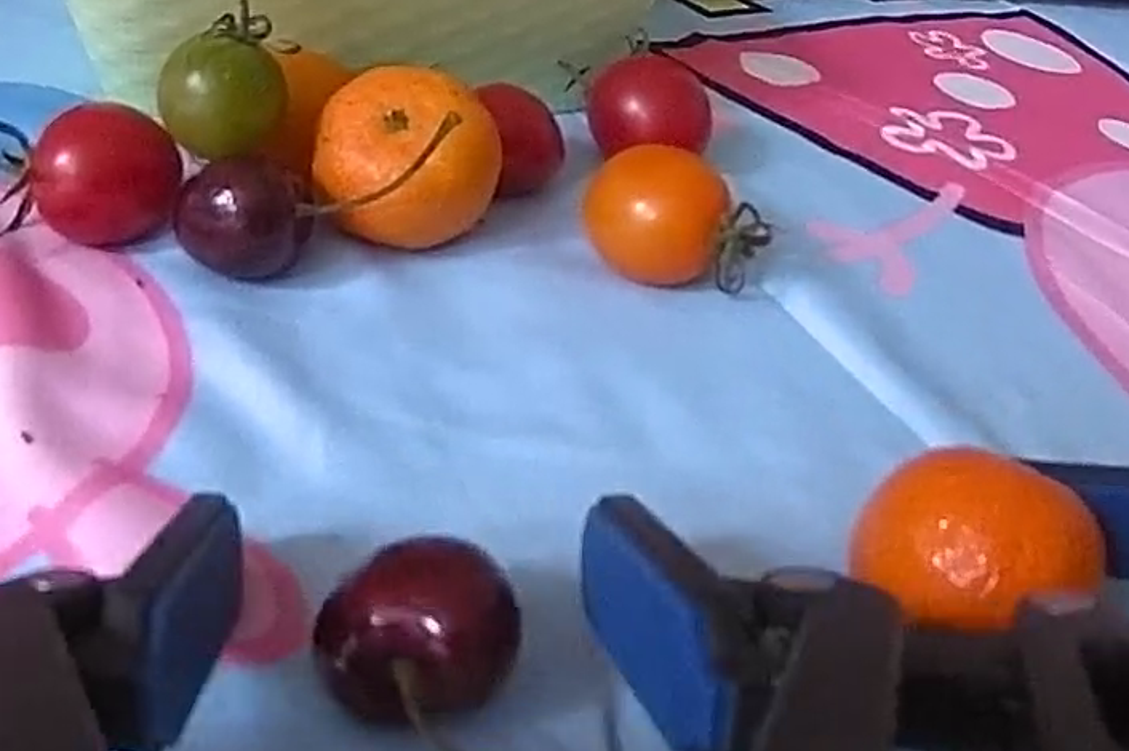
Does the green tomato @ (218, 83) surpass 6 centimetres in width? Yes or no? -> no
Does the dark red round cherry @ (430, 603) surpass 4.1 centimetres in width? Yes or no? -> no
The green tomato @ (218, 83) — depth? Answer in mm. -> 224
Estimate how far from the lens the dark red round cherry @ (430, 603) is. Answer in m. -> 0.139
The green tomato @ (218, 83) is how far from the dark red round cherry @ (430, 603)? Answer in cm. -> 12.0
